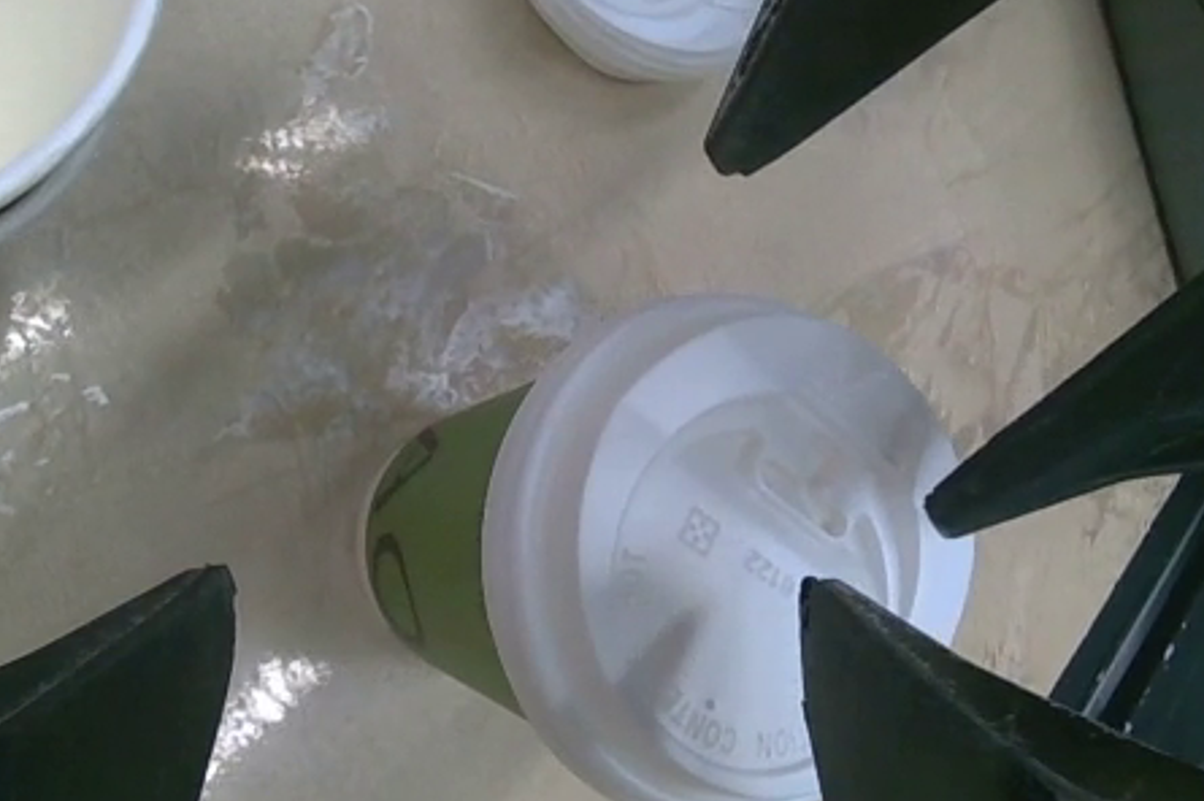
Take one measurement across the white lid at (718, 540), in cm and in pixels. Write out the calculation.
Real span ~ 8.5 cm
Opposite edges: (548, 742), (878, 352)
Apparent span = sqrt((878 - 548)**2 + (742 - 352)**2) = 511 px
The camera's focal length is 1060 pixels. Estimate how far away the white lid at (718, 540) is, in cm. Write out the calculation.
Depth = focal length * real span / apparent span = 1060 * 8.5 / 511 = 17.6 cm
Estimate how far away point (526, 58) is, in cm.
29.8
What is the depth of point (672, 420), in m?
0.164
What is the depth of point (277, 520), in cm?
25.2
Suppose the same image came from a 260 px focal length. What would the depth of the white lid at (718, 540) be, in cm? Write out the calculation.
Depth = focal length * real span / apparent span = 260 * 8.5 / 511 = 4.3 cm
